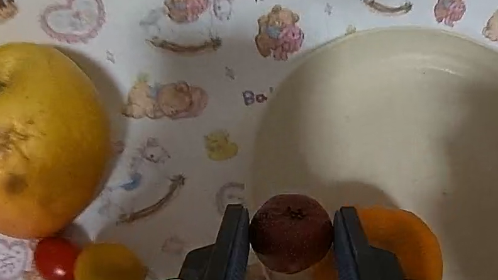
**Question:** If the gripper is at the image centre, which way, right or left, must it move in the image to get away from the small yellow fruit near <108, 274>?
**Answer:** Right.

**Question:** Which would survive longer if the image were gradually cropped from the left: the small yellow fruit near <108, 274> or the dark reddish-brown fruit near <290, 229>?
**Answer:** The dark reddish-brown fruit.

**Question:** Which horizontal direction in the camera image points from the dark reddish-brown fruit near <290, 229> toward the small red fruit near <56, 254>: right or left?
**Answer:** Left.

